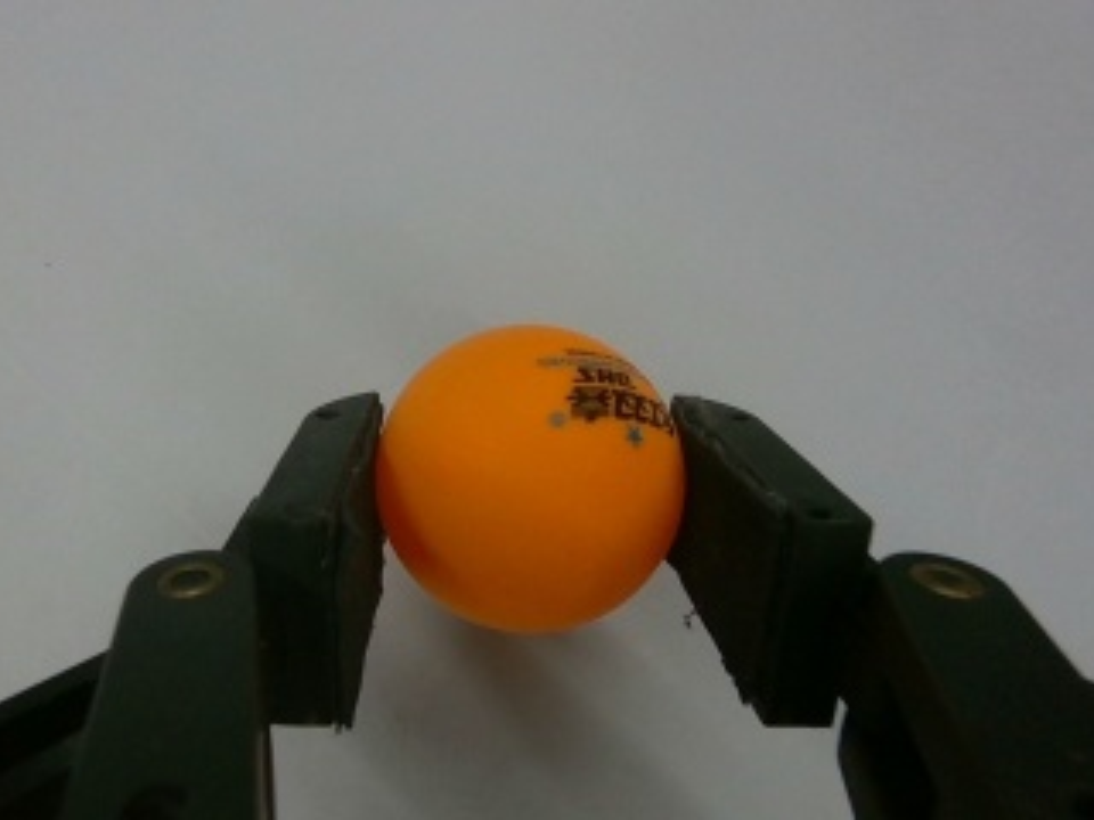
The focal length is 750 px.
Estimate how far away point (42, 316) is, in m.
0.15
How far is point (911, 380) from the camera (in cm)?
16.0
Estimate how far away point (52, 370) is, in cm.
14.4
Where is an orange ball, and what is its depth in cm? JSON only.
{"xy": [528, 466], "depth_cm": 7.5}
